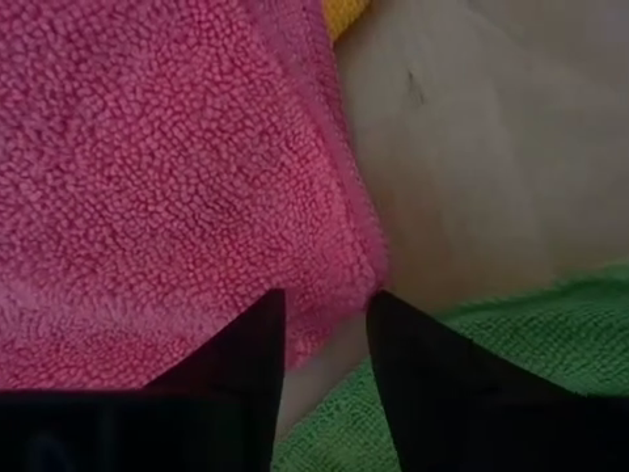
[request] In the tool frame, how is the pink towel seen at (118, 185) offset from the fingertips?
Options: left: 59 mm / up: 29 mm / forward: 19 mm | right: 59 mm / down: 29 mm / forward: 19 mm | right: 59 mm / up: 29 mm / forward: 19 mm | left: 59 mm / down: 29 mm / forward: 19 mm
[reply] left: 59 mm / up: 29 mm / forward: 19 mm
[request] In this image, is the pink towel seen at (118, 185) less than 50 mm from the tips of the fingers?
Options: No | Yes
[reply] No
